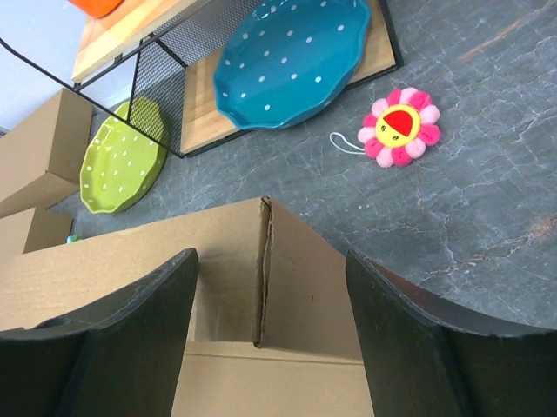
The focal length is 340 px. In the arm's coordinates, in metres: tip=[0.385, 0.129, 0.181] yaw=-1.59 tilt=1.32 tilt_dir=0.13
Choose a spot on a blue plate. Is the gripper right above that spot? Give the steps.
Blue plate: at (292, 54)
Where the gripper would land: (272, 256)
Error right in the picture ≈ -0.051 m (measured in the arm's xy plane; from this camera angle, the point appears right of the landing spot)
Error up in the picture ≈ 0.277 m
Picture right, in the arm's axes = (cos(yaw), sin(yaw)) = (cos(-1.59), sin(-1.59)) = (-0.019, -1.000)
Picture up, in the arm's axes = (-sin(yaw), cos(yaw)) = (1.000, -0.019)
Move = error right × picture right + error up × picture up = -0.051 × (-0.019, -1.000) + 0.277 × (1.000, -0.019) = (0.278, 0.046) m
New position = tip + move = (0.385, 0.129) + (0.278, 0.046) = (0.663, 0.175) m
Length of the move = √(0.278² + 0.046²) = 0.282 m
Lined up (within 0.02 m)? 0.282 ≥ 0.02, so no
